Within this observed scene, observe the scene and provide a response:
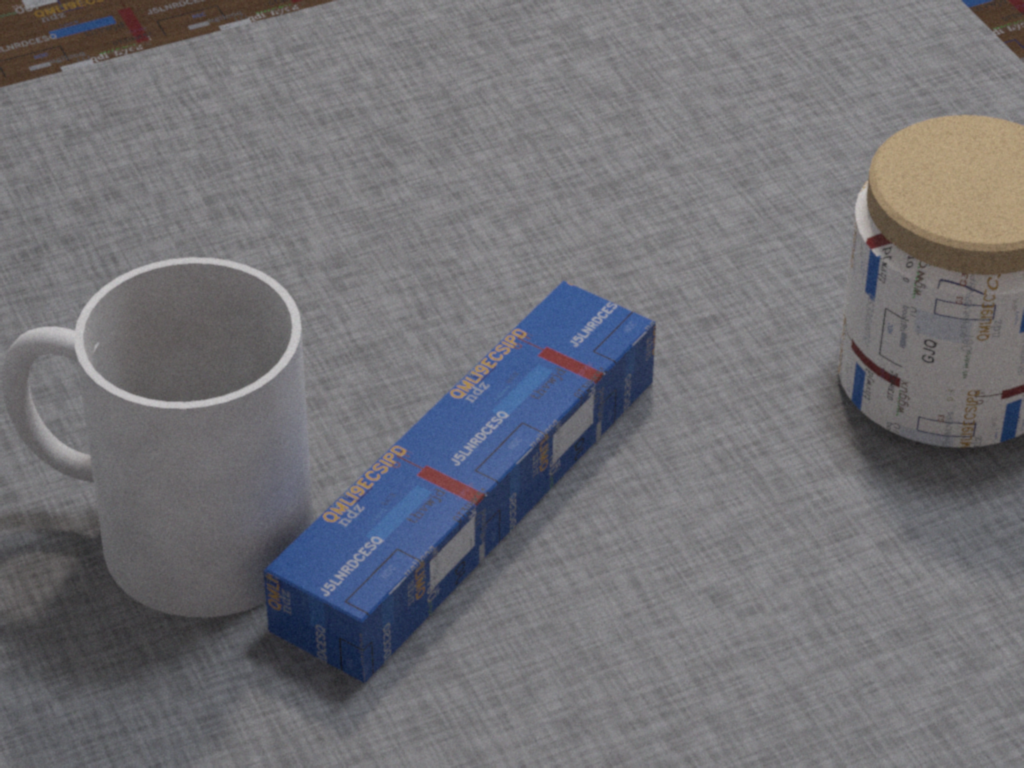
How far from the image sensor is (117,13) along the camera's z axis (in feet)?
8.525

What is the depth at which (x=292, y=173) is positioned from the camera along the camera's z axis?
3.899ft

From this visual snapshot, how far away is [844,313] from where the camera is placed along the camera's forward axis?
106.9cm

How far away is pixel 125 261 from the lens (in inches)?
45.06

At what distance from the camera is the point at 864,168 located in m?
1.193

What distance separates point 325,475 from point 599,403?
0.109 m

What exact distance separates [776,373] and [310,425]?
0.188 metres

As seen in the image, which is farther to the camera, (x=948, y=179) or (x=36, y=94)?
(x=36, y=94)

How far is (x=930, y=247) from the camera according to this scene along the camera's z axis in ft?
3.283

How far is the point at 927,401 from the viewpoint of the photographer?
1.044 m

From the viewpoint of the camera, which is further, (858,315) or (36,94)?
(36,94)

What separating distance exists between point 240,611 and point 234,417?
97 mm

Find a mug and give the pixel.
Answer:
(183, 462)

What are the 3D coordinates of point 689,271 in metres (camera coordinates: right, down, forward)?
(0.074, -0.047, 1.142)

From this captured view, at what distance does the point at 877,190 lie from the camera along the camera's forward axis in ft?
3.337

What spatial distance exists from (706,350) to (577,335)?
0.228 feet

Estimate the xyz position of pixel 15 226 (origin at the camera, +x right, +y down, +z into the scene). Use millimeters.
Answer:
(-211, -67, 1161)

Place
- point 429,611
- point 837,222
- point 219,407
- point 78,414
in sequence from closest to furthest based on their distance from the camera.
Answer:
1. point 219,407
2. point 429,611
3. point 78,414
4. point 837,222
